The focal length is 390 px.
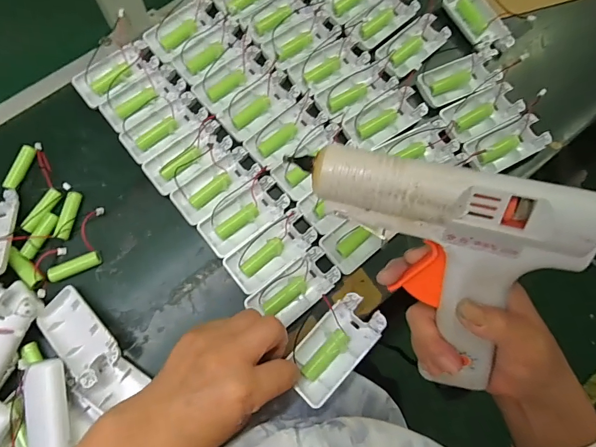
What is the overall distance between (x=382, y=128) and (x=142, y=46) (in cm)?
29.2

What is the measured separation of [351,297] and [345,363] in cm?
5.5

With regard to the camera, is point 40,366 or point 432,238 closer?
point 432,238

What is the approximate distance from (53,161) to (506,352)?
453 mm

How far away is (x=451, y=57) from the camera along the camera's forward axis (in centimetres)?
46.2

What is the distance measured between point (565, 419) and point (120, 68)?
524mm

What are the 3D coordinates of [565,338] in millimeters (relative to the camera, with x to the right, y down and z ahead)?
(885, 382, 1402)

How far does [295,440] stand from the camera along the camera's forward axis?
0.24 m

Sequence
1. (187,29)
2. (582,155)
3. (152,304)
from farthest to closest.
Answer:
(582,155) > (187,29) > (152,304)

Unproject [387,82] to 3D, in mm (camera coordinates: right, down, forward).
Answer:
(100, -163, 452)

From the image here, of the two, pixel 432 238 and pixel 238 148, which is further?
pixel 238 148

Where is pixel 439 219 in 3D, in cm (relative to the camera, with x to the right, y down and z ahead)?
(8.7, -0.3, 25.4)

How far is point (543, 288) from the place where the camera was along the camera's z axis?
147.6cm

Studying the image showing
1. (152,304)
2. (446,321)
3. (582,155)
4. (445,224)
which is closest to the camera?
(445,224)

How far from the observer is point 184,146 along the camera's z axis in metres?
0.41

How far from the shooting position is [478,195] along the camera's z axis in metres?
0.25

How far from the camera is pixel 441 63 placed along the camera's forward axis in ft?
1.48

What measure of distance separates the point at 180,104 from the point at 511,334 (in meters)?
0.38

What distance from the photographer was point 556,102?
523 mm

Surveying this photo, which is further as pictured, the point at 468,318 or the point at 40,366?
the point at 40,366

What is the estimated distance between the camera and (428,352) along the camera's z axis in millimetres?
304

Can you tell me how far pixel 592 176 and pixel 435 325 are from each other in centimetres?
138.2

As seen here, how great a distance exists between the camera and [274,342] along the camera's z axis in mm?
291
